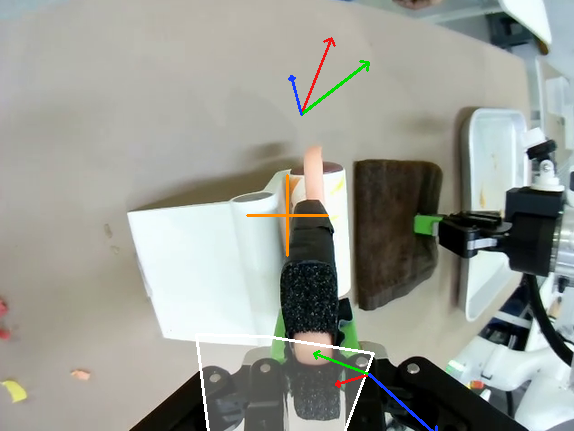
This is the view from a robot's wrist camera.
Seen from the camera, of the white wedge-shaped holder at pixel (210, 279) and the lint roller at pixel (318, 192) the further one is the white wedge-shaped holder.
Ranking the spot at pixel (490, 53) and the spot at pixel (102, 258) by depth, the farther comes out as the spot at pixel (490, 53).
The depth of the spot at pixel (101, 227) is 0.199 m.
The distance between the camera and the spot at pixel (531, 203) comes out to 0.237 m.
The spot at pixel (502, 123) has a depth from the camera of 0.523 m.
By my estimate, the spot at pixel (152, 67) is 0.200 m from the camera.
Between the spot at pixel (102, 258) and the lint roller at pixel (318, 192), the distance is 0.154 m.
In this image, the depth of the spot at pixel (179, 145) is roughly 0.222 m.
